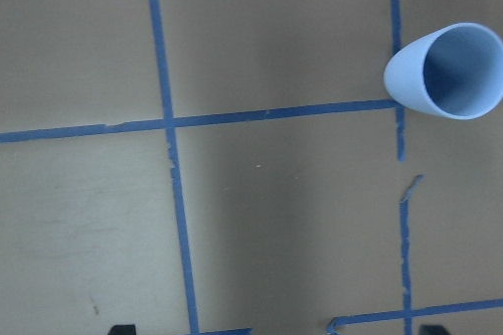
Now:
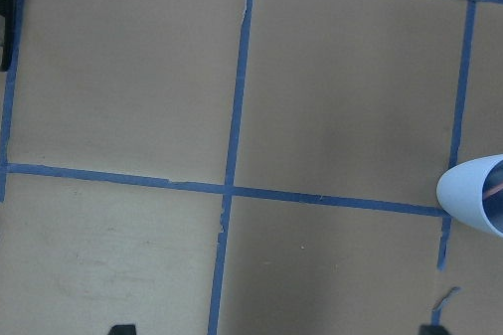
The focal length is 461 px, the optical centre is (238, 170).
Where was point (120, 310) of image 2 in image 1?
[91, 263]
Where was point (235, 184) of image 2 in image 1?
[175, 115]
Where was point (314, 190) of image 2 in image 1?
[259, 105]
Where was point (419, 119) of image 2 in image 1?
[355, 8]
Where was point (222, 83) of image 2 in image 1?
[137, 8]
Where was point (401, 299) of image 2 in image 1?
[364, 197]
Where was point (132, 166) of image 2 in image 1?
[64, 118]
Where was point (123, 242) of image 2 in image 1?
[75, 196]
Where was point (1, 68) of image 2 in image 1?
out of view
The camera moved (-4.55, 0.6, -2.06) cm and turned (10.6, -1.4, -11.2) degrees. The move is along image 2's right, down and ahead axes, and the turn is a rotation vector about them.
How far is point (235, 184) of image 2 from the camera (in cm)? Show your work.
Same point in image 1: (175, 115)
Lens distortion: small
With the camera's turn undone = (175, 115) rotated by (-10.6, 1.4, 11.2) degrees = (190, 190)
Disparity in x = 190 - 235 = -45 px
Pixels from centre = 190 - 238 = -48 px
Depth = (focal length * move right - pixels from centre * move ahead) / disparity = (461 * (-4.55) - (-48) * (-2.06)) / (-45) = (-2097.55 - 98.88) / (-45) = -2196.43 / (-45) = 48.8 cm
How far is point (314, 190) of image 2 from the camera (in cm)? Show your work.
Same point in image 1: (259, 105)
Lens distortion: small
With the camera's turn undone = (259, 105) rotated by (-10.6, 1.4, 11.2) degrees = (274, 197)
Disparity in x = 274 - 314 = -40 px
Pixels from centre = 274 - 238 = 36 px
Depth = (focal length * move right - pixels from centre * move ahead) / disparity = (461 * (-4.55) - 36 * (-2.06)) / (-40) = (-2097.55 - (-74.16)) / (-40) = -2023.39 / (-40) = 50.6 cm
